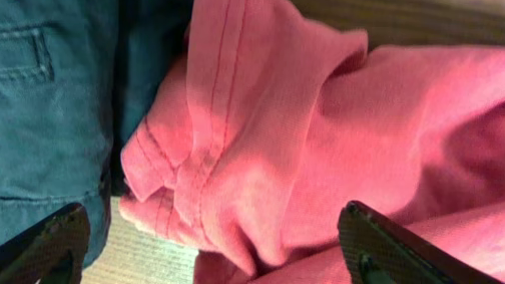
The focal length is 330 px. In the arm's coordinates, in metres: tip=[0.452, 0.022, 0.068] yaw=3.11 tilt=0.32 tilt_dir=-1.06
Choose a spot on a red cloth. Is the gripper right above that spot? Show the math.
Red cloth: pixel (296, 126)
Going straight down, the gripper lands at: (225, 177)
Error right in the picture ≈ 0.024 m
Error up in the picture ≈ 0.021 m
Picture right, in the arm's axes = (cos(yaw), sin(yaw)) = (cos(3.11), sin(3.11)) = (-1.000, 0.032)
Picture up, in the arm's axes = (-sin(yaw), cos(yaw)) = (-0.032, -1.000)
Move = error right * picture right + error up * picture up = 0.024 * (-1.000, 0.032) + 0.021 * (-0.032, -1.000) = (-0.025, -0.020) m
Goal = tip + move = (0.452, 0.022) + (-0.025, -0.020) = (0.427, 0.002) m
Distance to move = sqrt((-0.025)^2 + (-0.020)^2) = 0.032 m
Lined up (within 0.02 m)? 0.032 >= 0.02, so no
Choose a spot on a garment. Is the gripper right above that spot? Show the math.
Garment: pixel (15, 31)
Going straight down, the gripper lands at: (225, 177)
Error right in the picture ≈ -0.059 m
Error up in the picture ≈ 0.053 m
Picture right, in the arm's axes = (cos(yaw), sin(yaw)) = (cos(3.11), sin(3.11)) = (-1.000, 0.032)
Picture up, in the arm's axes = (-sin(yaw), cos(yaw)) = (-0.032, -1.000)
Move = error right * picture right + error up * picture up = -0.059 * (-1.000, 0.032) + 0.053 * (-0.032, -1.000) = (0.057, -0.055) m
Goal = tip + move = (0.452, 0.022) + (0.057, -0.055) = (0.509, -0.033) m
Distance to move = sqrt(0.057^2 + (-0.055)^2) = 0.079 m
Lined up (within 0.02 m)? 0.079 >= 0.02, so no
